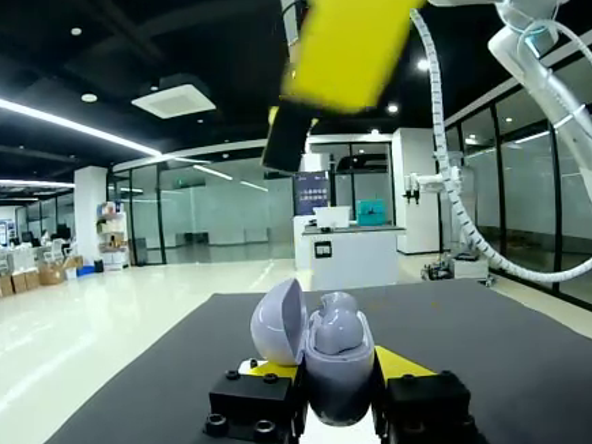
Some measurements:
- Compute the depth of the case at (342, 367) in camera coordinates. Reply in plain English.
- I'd say 0.08 metres.
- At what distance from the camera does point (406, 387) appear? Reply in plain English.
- I'd say 0.07 metres.
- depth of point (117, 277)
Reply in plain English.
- Estimated at 4.43 metres.
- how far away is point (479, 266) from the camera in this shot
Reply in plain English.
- It's 2.57 metres away.
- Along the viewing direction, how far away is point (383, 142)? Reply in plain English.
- Approximately 4.67 metres.
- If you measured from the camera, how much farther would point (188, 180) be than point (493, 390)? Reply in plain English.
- My estimate is 4.92 metres.
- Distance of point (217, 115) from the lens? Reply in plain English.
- Somewhere near 4.04 metres.
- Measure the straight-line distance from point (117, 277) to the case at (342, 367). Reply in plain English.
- Approximately 5.53 metres.
